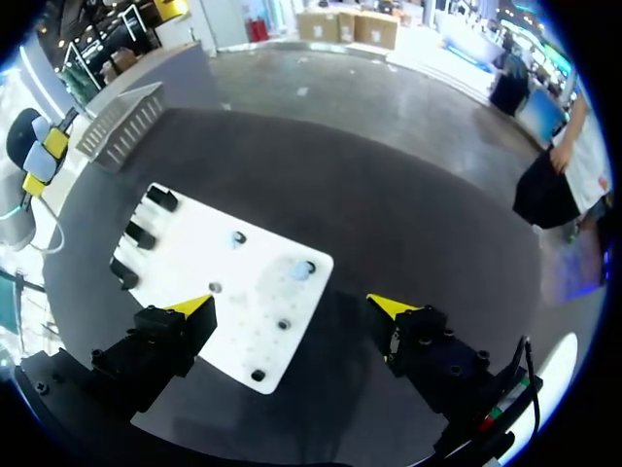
For this image, determine the depth of the point at (352, 105). A rough figure will do.

48 centimeters.

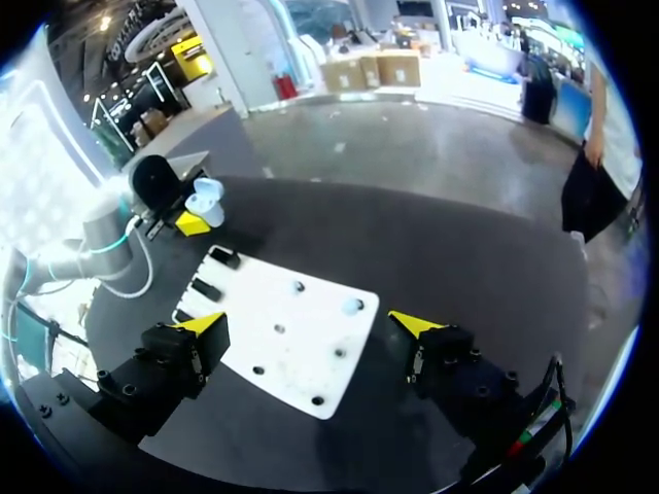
For this image, determine the depth of the point at (300, 97). A rough figure will do.

271 centimeters.

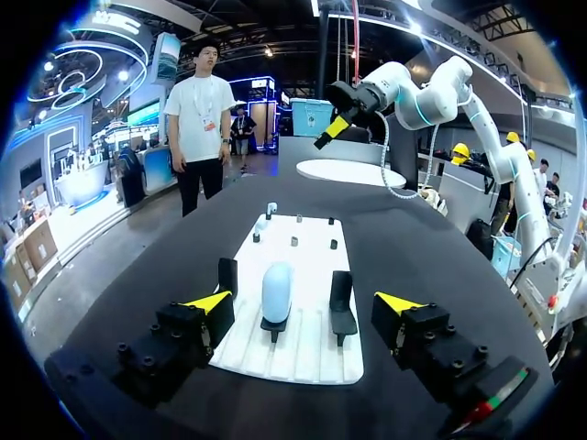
For this image, determine the depth of the point at (283, 192). A rough figure will do.

53 centimeters.

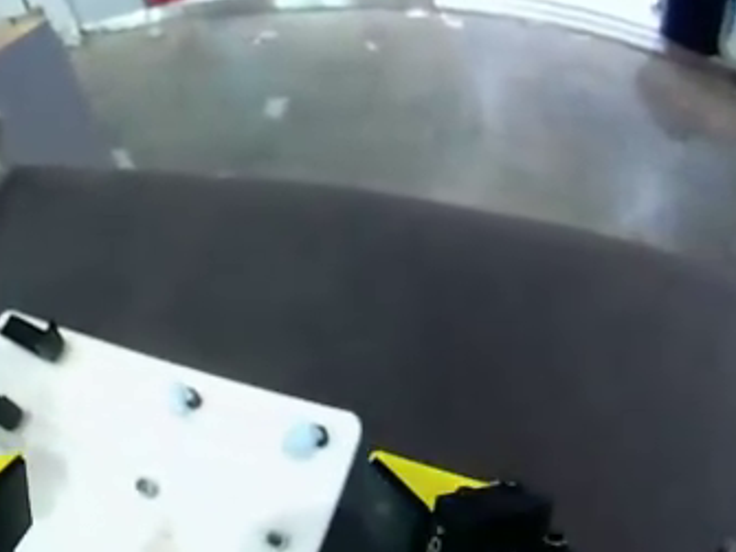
For this image, determine the depth of the point at (394, 126). A rough figure will do.

166 centimeters.

